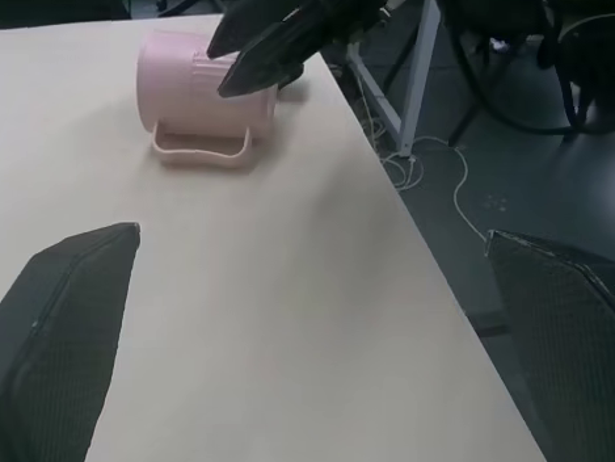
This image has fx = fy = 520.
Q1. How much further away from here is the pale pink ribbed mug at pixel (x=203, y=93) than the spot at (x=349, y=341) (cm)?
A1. 9.4 cm, approximately.

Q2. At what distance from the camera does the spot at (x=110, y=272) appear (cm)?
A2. Estimated at 8.4 cm.

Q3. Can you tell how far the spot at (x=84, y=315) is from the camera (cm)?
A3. Close to 7.2 cm.

